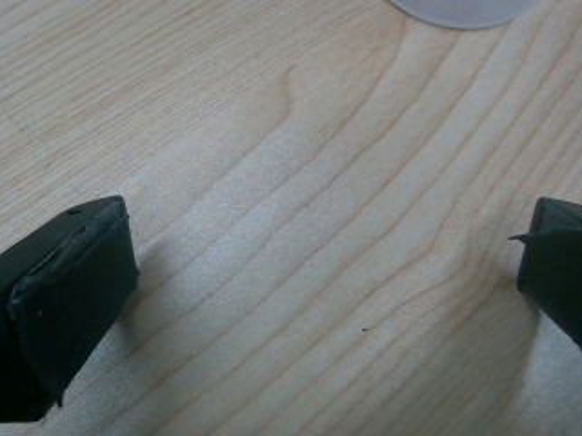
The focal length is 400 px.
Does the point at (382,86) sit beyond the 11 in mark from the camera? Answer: no
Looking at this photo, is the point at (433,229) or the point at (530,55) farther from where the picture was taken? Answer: point at (530,55)
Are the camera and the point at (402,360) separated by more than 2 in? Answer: yes
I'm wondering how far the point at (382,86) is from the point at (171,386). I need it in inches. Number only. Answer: 3.9
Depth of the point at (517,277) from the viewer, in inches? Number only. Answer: 3.7
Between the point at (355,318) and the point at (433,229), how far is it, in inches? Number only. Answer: 1.2
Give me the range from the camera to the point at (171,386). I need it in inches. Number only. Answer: 3.4
